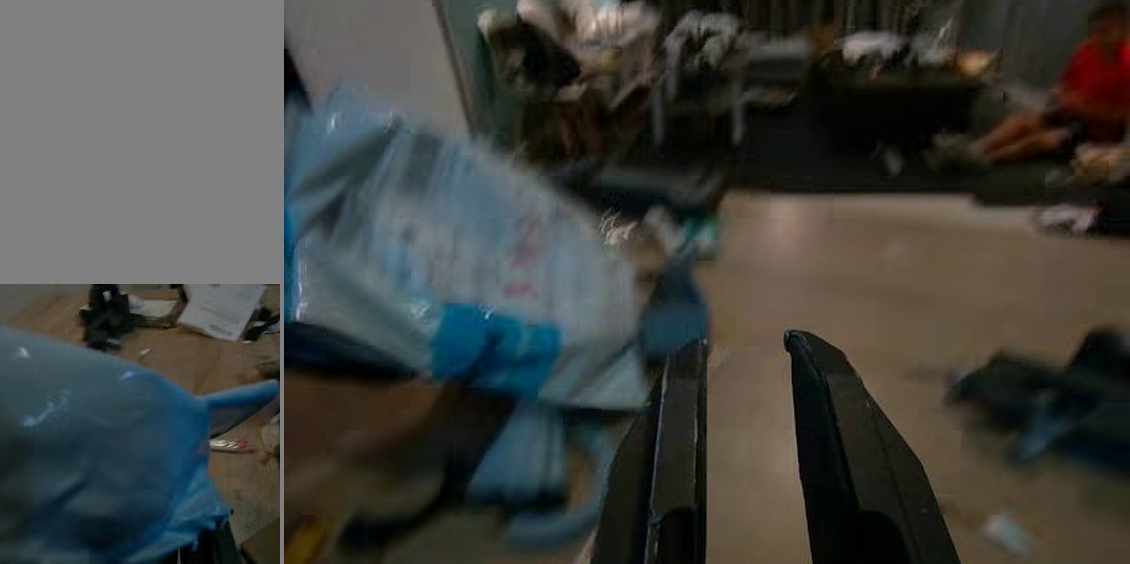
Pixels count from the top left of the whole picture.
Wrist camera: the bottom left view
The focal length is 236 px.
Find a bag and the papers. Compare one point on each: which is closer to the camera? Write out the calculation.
Bag: pixel (76, 459), depth ≈ 5.8 cm
Papers: pixel (224, 310), depth ≈ 37.7 cm
Depths: 5.8 < 37.7
Closer: bag
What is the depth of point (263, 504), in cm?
18.1
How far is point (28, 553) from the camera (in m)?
0.058
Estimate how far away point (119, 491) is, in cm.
6.2
